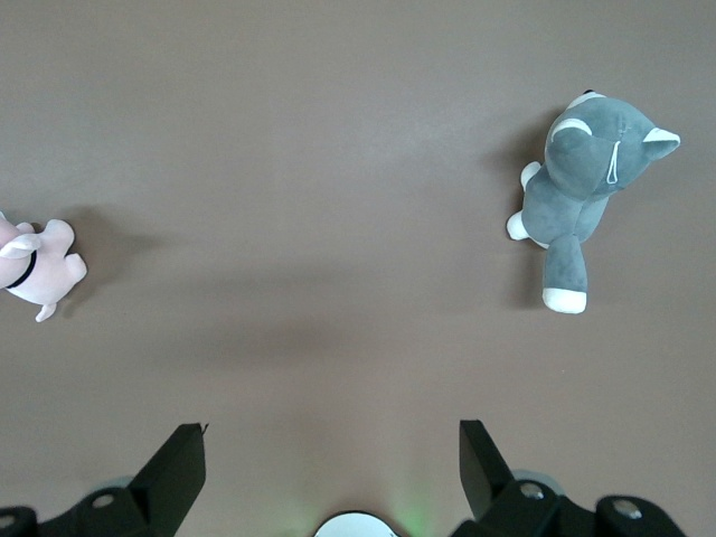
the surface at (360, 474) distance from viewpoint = 0.71 m
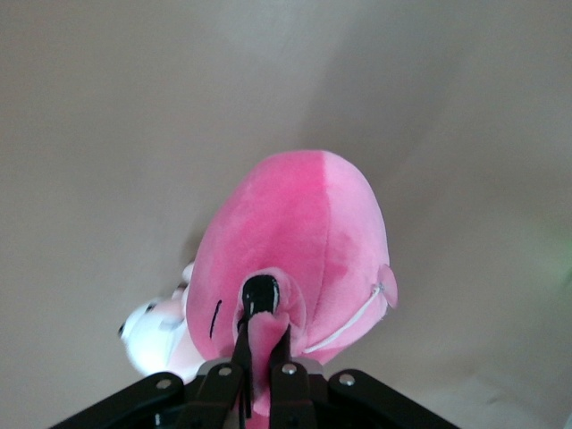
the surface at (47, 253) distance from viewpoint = 0.53 m
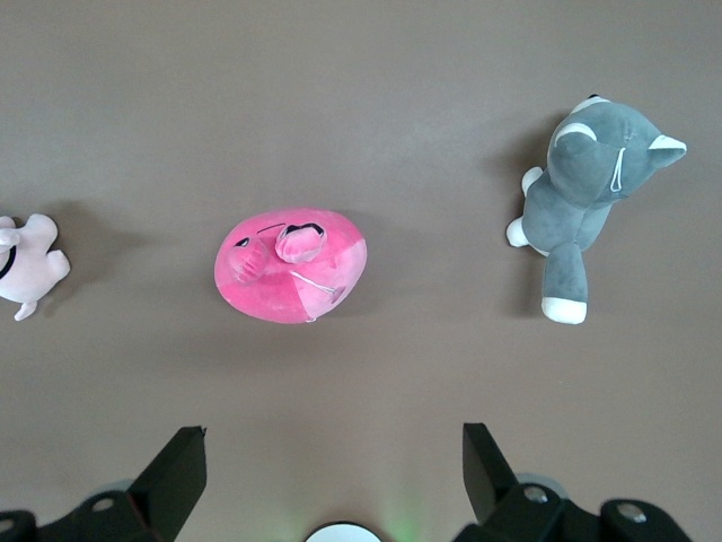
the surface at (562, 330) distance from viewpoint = 0.65 m
